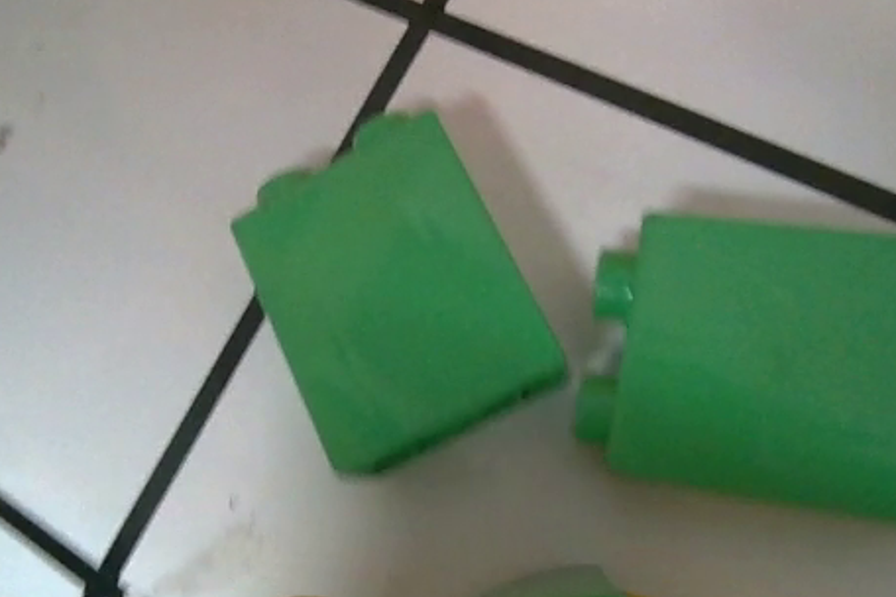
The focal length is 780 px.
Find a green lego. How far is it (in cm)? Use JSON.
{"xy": [806, 368], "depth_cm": 8.5}
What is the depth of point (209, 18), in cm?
12.9
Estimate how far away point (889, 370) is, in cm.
8.3
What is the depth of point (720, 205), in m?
0.10
